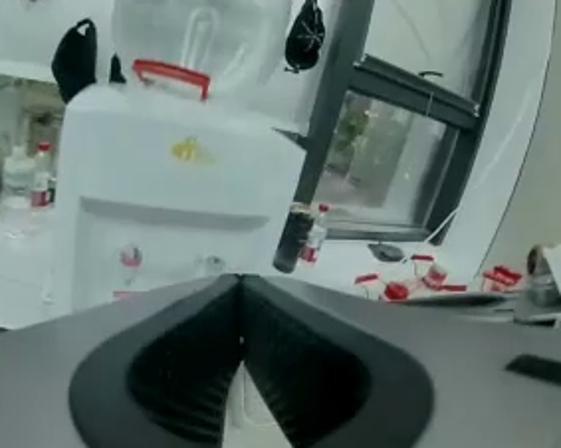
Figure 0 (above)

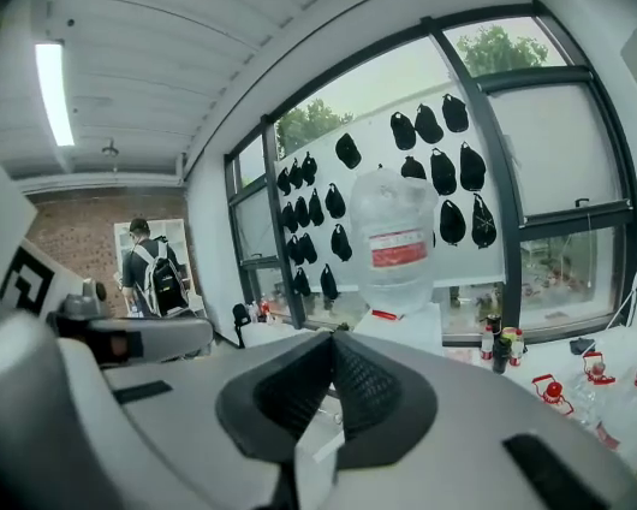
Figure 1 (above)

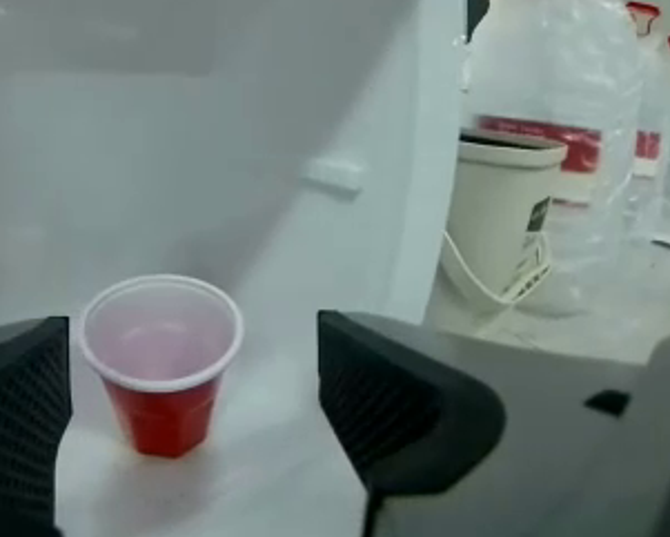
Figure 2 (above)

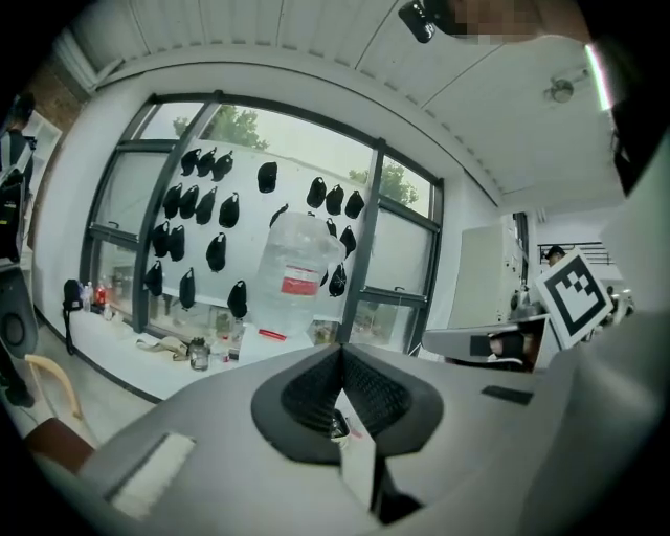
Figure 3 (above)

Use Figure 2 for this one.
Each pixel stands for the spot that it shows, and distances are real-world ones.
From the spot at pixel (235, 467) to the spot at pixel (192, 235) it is 17 cm.
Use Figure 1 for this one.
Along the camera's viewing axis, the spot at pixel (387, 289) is 55 cm out.
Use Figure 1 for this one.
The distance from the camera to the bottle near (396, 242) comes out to 51 cm.
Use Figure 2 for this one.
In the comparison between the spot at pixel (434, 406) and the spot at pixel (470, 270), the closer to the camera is the spot at pixel (434, 406).
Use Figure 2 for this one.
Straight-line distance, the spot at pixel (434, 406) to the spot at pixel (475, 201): 30 cm.
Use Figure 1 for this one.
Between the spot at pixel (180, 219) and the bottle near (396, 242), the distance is 313 cm.
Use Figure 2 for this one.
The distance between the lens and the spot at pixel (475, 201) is 33 cm.
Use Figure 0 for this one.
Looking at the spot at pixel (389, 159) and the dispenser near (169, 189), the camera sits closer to the dispenser near (169, 189).
